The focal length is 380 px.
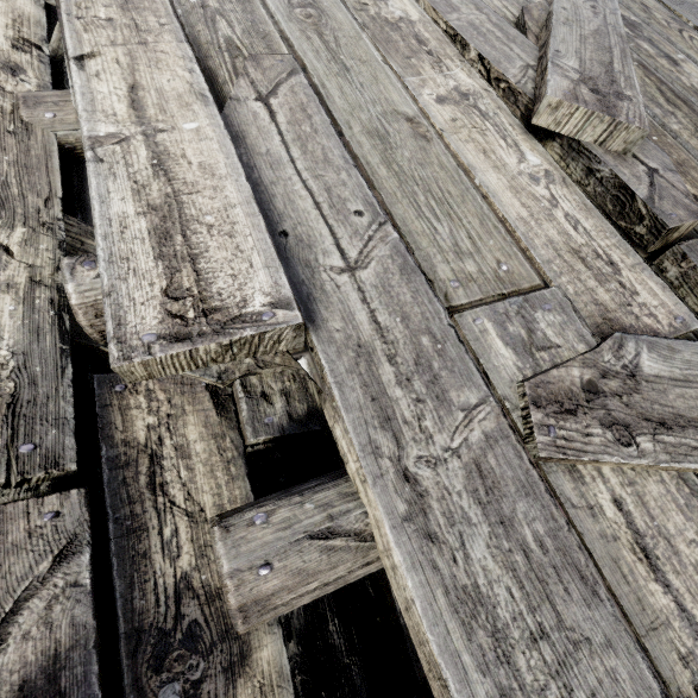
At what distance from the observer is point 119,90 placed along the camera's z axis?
171cm

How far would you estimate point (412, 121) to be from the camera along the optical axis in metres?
2.23

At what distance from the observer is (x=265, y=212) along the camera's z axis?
1.65 metres

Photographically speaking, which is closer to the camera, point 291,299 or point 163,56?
point 291,299

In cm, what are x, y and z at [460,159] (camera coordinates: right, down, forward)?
(60, -103, 212)

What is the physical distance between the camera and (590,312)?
1729 millimetres

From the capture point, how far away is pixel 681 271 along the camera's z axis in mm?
1873

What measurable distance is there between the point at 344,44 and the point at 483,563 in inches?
117

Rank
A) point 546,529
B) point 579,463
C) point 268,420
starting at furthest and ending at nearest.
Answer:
point 268,420 → point 579,463 → point 546,529

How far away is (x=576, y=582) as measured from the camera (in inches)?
44.1

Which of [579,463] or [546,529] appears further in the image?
[579,463]

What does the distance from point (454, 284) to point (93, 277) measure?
1448 millimetres

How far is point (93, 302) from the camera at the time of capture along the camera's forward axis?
4.60 feet

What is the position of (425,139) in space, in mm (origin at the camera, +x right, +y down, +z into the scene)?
(420, -1162, 2169)

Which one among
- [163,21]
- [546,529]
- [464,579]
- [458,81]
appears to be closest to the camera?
[464,579]

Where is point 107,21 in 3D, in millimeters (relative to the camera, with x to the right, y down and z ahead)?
(-1252, -1689, 1988)

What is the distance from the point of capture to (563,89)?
213 cm

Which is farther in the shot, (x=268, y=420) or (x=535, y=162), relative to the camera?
(x=535, y=162)

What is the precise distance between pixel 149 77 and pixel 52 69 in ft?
2.64

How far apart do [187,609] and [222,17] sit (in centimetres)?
318

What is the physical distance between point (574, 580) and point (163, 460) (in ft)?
4.92

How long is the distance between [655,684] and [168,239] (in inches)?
76.7

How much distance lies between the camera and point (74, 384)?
1.51 metres
